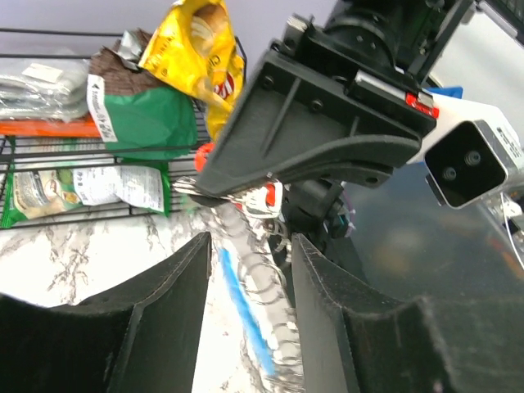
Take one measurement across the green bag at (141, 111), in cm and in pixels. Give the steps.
Real size ≈ 16.6 cm
Endpoints: (102, 49), (170, 158)
Size in pixels = sqrt((170 - 102)^2 + (158 - 49)^2) = 128 px
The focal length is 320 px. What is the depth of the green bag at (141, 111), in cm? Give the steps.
Depth = focal length * real size / size in pixels = 320 * 16.6 / 128 = 41.5 cm
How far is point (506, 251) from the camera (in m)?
0.679
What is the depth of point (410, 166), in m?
0.794
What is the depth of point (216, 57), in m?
0.469
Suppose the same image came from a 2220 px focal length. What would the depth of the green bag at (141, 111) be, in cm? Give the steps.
Depth = focal length * real size / size in pixels = 2220 * 16.6 / 128 = 287.9 cm
